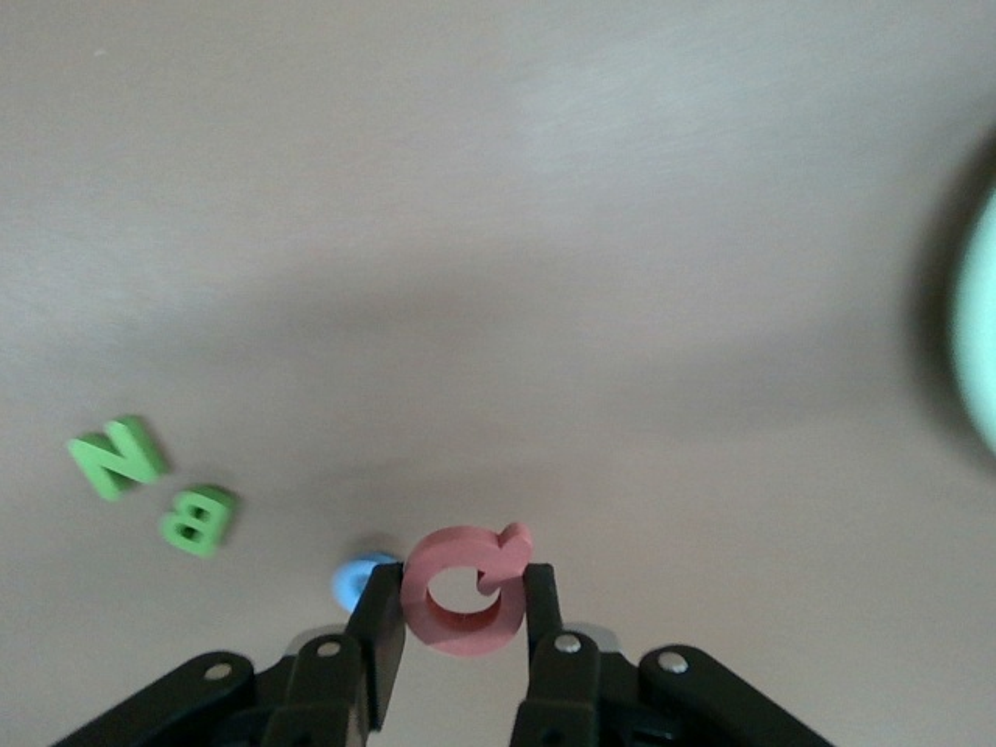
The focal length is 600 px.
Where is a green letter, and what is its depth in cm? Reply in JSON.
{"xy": [115, 459], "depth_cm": 26.6}
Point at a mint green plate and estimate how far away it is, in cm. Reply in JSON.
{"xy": [973, 315], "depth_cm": 23.9}
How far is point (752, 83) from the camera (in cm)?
23.4
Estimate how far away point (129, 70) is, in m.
0.230
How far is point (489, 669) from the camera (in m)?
0.307
